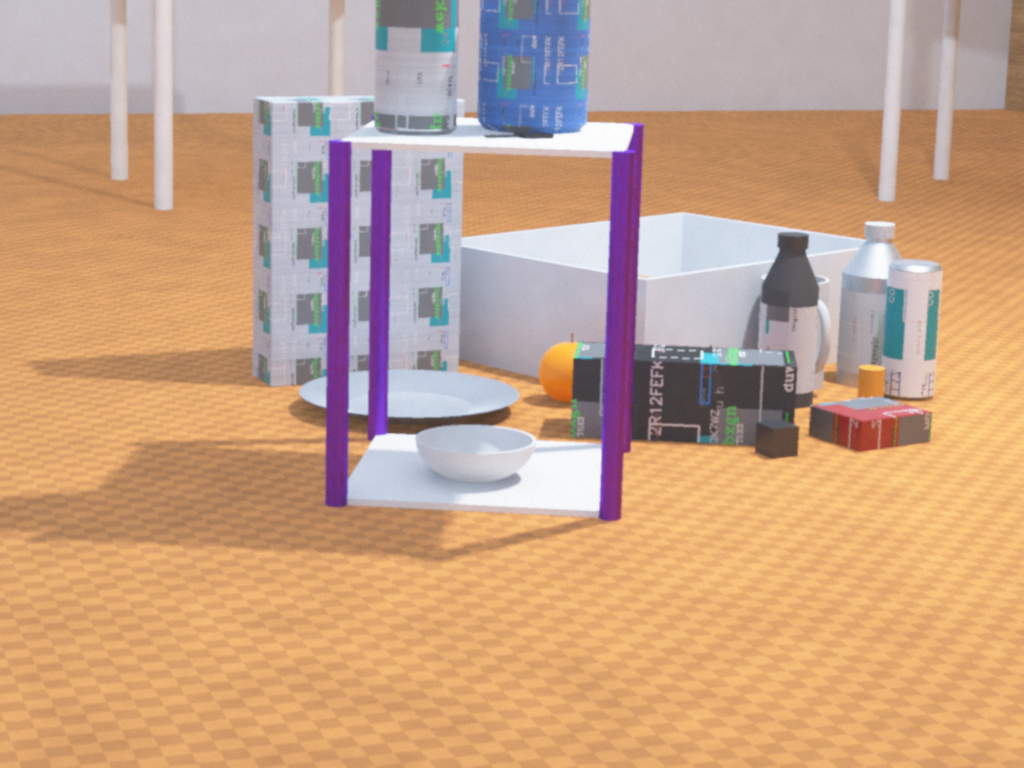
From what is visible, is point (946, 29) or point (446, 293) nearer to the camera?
point (446, 293)

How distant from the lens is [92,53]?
15.807 ft

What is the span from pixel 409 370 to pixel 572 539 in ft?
1.779

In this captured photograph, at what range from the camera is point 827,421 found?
77.49 inches

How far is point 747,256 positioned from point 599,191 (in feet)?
4.065

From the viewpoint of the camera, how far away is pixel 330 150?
1.652 m

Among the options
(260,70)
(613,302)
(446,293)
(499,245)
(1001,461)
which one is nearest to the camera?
(613,302)

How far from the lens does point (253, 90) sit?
496.0cm

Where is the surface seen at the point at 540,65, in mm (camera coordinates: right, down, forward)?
(23, -253, 1731)

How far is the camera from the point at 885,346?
215.2 cm

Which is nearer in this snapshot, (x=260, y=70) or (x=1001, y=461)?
(x=1001, y=461)

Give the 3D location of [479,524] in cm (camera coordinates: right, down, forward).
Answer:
(-2.5, 10.8, 167.2)

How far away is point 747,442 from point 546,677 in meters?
0.649

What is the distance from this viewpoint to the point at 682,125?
4.958 metres

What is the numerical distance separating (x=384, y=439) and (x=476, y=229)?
1.355 metres

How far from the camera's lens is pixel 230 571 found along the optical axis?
5.039ft

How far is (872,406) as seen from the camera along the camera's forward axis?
6.519 feet

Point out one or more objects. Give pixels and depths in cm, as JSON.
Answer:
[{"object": "bowl", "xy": [475, 439], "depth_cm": 183.2}, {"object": "cylinder", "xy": [870, 381], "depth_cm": 212.1}]
